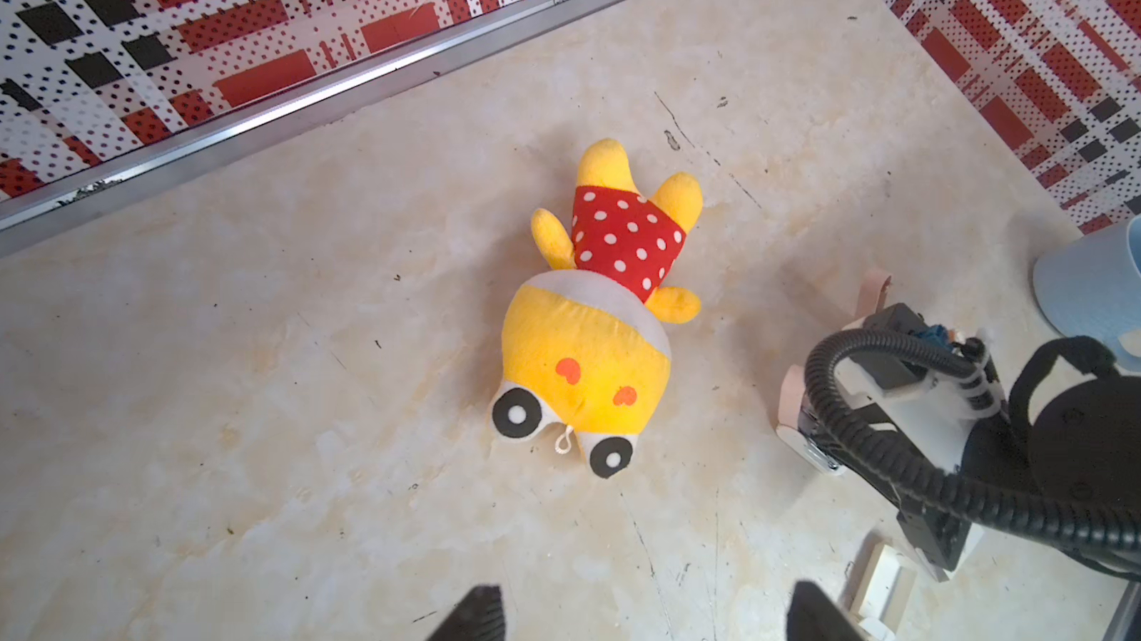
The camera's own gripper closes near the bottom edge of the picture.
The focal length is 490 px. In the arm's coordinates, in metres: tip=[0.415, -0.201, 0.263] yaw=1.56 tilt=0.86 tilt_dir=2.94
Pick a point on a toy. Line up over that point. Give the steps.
Toy: pixel (593, 330)
Where the gripper would land: (555, 564)
Gap right in the picture ≈ 0.010 m
Gap up in the picture ≈ 0.125 m
Picture right, in the arm's axes = (cos(yaw), sin(yaw)) = (cos(1.56), sin(1.56)) = (0.011, 1.000)
Picture up, in the arm's axes = (-sin(yaw), cos(yaw)) = (-1.000, 0.011)
Move = gap right × picture right + gap up × picture up = 0.010 × (0.011, 1.000) + 0.125 × (-1.000, 0.011) = (-0.125, 0.011) m
Target = tip + move = (0.415, -0.201) + (-0.125, 0.011) = (0.290, -0.190) m
Distance to move = √((-0.125)² + 0.011²) = 0.125 m
Lined up before the move (within 0.02 m)? 0.125 ≥ 0.02, so no
